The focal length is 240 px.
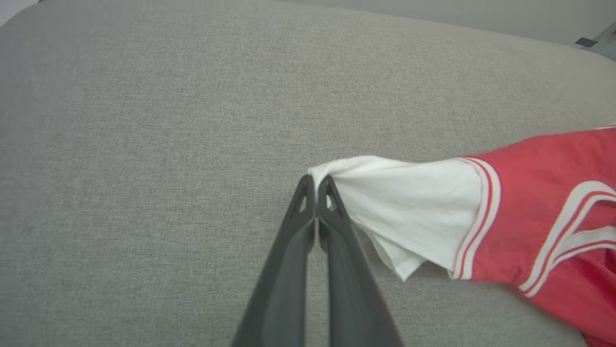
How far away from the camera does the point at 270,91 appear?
23.9cm

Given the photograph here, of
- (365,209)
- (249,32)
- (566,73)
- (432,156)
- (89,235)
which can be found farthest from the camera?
(566,73)

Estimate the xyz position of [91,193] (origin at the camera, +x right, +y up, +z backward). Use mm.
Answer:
(-171, -22, -180)

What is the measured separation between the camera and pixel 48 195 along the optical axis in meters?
0.175

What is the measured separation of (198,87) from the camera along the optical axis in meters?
0.230

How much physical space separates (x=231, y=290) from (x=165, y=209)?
8.1cm

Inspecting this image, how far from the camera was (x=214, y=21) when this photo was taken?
27.7 cm

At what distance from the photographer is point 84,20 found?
26.1cm

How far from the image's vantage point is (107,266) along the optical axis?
0.536 feet

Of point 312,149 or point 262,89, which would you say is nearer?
point 312,149

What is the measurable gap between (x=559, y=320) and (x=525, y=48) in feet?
1.290

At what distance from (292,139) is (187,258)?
0.128m

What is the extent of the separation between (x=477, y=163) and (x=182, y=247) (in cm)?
21.2

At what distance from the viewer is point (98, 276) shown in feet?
0.526

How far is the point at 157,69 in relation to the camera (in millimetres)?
235

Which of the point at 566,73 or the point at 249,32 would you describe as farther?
the point at 566,73

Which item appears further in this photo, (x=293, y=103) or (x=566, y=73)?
(x=566, y=73)

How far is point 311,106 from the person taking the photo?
0.778ft

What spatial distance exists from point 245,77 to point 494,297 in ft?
1.003

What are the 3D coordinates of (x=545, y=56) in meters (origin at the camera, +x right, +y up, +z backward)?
(0.393, 0.181, -0.366)

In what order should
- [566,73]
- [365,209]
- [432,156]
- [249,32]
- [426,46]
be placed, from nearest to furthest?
[365,209]
[432,156]
[249,32]
[426,46]
[566,73]

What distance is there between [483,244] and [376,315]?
14.5 centimetres

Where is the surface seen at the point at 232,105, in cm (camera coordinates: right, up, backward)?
(-7.2, 5.8, -22.6)
